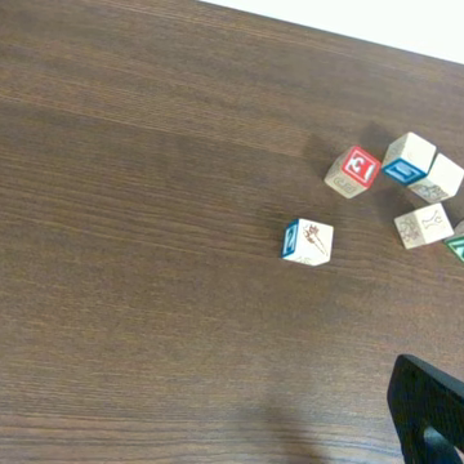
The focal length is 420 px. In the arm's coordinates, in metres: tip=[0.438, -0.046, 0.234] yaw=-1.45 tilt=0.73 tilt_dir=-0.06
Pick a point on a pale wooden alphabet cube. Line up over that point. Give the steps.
Pale wooden alphabet cube: pixel (307, 240)
Where the gripper would land: (133, 354)
Error right in the image ≈ 0.136 m
Error up in the image ≈ 0.091 m
Image right, in the arm's axes = (cos(yaw), sin(yaw)) = (cos(-1.45), sin(-1.45)) = (0.121, -0.993)
Image up, in the arm's axes = (-sin(yaw), cos(yaw)) = (0.993, 0.121)
Move = error right × image right + error up × image up = 0.136 × (0.121, -0.993) + 0.091 × (0.993, 0.121) = (0.107, -0.124) m
New position = tip + move = (0.438, -0.046) + (0.107, -0.124) = (0.545, -0.170) m
Length of the move = √(0.107² + (-0.124)²) = 0.164 m
Lined up to begin with (within 0.02 m)? 0.164 ≥ 0.02, so no
